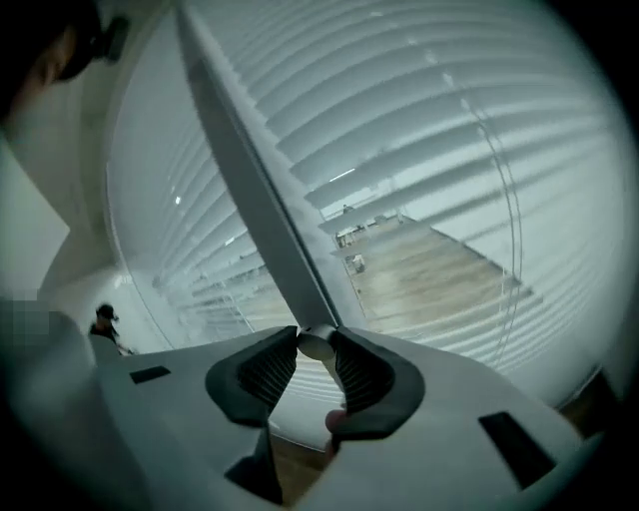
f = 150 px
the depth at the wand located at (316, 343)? About 0.101 meters.
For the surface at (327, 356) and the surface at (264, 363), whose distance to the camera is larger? The surface at (327, 356).
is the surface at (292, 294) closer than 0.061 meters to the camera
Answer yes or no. No.
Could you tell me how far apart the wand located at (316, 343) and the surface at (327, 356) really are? About 0.016 meters.
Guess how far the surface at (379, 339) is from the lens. About 0.080 meters.
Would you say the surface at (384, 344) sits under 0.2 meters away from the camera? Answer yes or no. Yes.
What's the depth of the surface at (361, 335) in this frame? About 0.088 meters.
